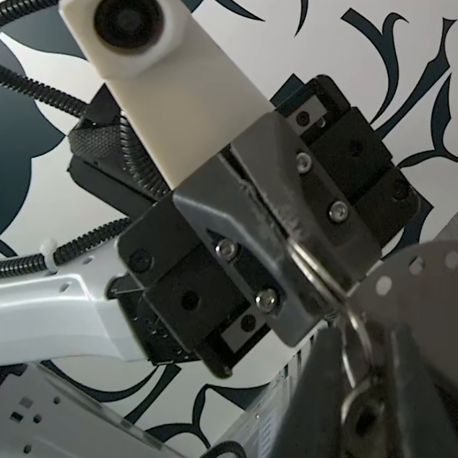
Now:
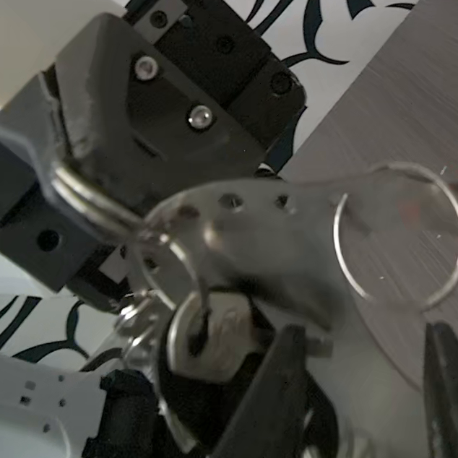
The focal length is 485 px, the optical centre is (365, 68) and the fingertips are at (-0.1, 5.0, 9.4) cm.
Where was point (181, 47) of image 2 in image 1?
[320, 147]
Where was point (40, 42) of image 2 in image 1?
[219, 128]
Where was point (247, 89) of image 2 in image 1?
[370, 192]
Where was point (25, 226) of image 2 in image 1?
[175, 285]
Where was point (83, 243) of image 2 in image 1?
[220, 307]
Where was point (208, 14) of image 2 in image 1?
[342, 119]
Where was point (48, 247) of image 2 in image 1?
[189, 307]
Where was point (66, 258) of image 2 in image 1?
[201, 321]
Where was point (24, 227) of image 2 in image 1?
[175, 285]
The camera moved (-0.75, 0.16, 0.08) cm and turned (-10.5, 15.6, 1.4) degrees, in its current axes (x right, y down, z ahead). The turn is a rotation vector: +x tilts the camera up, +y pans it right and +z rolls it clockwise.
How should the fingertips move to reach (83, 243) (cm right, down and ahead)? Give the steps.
Same point in image 1: (220, 307)
Lens distortion: small, but non-square pixels can throw off triangulation
Depth by eye ≈ 15.8 cm
Right of the camera ≈ -9.2 cm
Down from the camera ≈ 5.3 cm
From the fingertips = (right, down, depth) - fingertips = (-9.2, 5.3, 15.8) - (-0.1, 5.0, 9.4) = (-9.1, 0.3, 6.4) cm
Between the fingers? no
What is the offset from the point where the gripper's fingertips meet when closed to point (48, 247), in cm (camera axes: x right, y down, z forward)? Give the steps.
Same point in image 1: (189, 307)
Lens distortion: small, but non-square pixels can throw off triangulation
Depth by eye ≈ 15.7 cm
Right of the camera ≈ -10.2 cm
Down from the camera ≈ 5.4 cm
From the fingertips = (right, down, depth) - fingertips = (-10.2, 5.4, 15.7) - (-0.1, 5.0, 9.4) = (-10.1, 0.4, 6.3) cm
Between the fingers? no
